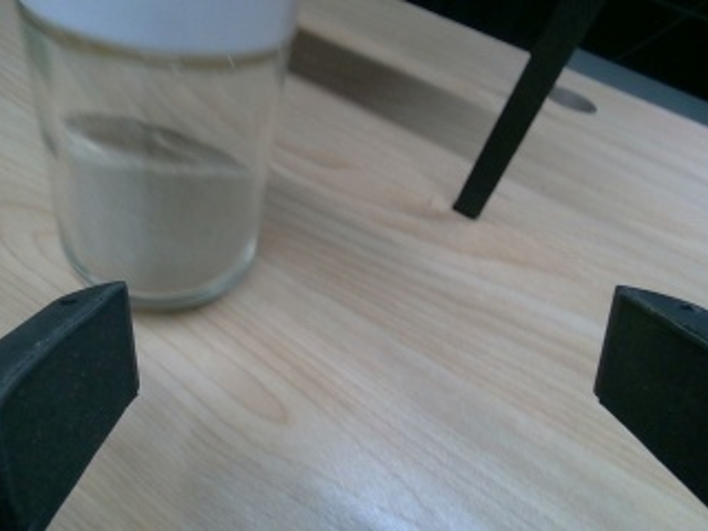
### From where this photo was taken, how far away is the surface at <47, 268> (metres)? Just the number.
0.089

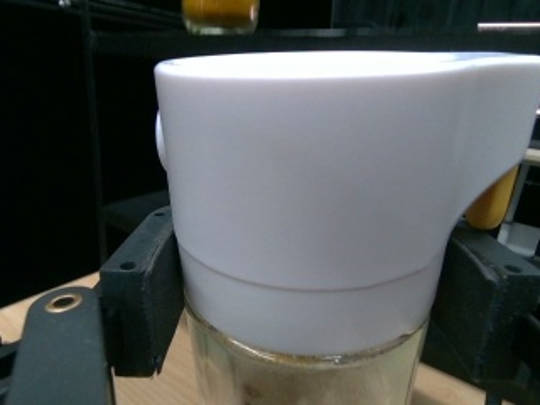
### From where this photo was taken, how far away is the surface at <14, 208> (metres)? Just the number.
0.894

